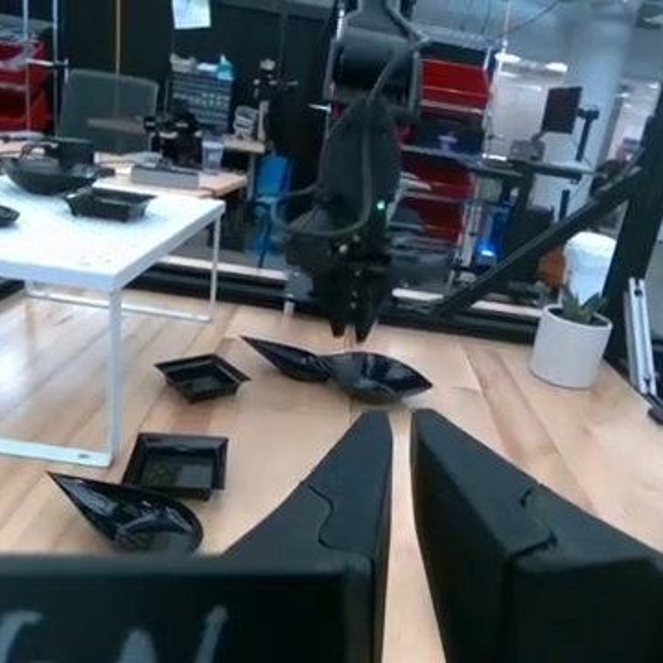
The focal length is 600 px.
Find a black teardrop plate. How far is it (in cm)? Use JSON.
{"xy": [293, 360], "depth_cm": 58.5}
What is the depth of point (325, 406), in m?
0.535
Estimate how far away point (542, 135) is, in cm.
331.7
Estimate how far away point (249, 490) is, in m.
0.402
